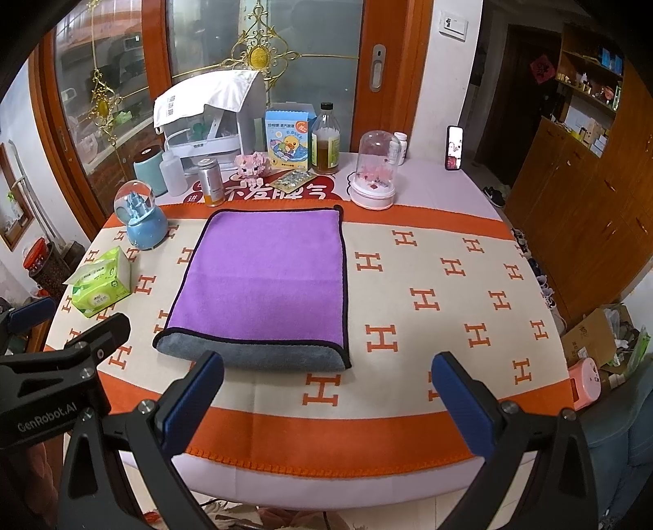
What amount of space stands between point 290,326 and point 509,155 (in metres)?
3.155

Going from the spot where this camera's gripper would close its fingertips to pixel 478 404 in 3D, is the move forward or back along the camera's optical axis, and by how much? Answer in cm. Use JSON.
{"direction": "back", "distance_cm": 5.9}

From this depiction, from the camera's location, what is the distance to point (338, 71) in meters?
0.580

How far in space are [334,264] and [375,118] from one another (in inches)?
22.25

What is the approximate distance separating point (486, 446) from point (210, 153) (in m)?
0.777

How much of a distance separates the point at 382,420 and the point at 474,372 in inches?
6.59

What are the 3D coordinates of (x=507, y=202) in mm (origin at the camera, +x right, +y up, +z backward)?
(1741, 755, -1876)

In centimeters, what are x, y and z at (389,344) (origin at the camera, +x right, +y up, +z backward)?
(9.2, -9.6, -35.6)

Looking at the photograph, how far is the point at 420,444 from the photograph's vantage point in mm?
263

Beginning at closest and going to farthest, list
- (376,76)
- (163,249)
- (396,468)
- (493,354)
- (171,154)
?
(396,468)
(493,354)
(163,249)
(171,154)
(376,76)

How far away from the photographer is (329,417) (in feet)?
0.949

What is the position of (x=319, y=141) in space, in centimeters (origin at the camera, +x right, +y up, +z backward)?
(-2.1, 35.1, -56.4)

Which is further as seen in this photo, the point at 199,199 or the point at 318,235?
the point at 199,199

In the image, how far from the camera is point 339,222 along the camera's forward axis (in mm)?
507

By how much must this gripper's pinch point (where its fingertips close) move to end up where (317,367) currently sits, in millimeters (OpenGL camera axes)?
(-15, -80, -188)

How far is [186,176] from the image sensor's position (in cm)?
64.9

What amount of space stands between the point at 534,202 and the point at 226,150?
88.05 inches

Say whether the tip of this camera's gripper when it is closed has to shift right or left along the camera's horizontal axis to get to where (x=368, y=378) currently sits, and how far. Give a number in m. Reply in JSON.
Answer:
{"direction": "right", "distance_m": 0.056}

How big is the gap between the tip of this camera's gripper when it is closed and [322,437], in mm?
217

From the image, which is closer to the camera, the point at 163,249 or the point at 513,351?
the point at 513,351

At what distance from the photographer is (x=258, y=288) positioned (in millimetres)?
403

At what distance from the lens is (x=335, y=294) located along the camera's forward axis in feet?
1.322

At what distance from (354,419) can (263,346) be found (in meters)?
0.157

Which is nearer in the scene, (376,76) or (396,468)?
(396,468)

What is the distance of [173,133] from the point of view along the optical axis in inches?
21.14

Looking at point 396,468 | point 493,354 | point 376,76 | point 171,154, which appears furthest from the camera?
point 376,76

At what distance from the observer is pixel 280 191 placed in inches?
23.07
